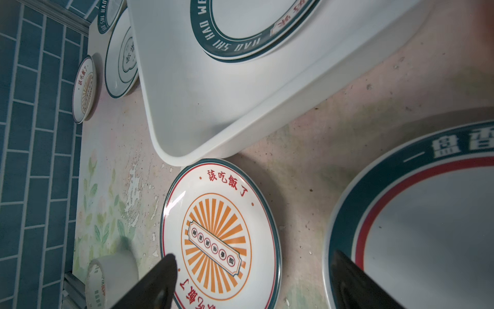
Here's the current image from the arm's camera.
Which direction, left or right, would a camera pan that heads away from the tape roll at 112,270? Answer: right
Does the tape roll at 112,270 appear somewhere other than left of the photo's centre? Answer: no
